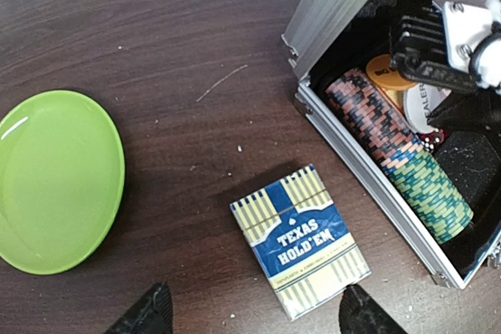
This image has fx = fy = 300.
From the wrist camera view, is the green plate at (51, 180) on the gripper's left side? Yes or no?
Yes.
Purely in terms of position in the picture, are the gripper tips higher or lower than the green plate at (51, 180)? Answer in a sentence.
The gripper tips are lower in the picture.
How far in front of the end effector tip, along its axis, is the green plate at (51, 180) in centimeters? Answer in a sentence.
Projected onto the approach axis, the distance from the fingertips to the green plate at (51, 180) comes to 11.6 cm.
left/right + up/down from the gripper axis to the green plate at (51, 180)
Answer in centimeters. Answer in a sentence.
The gripper should go 16.9 cm to the left and 2.8 cm down.
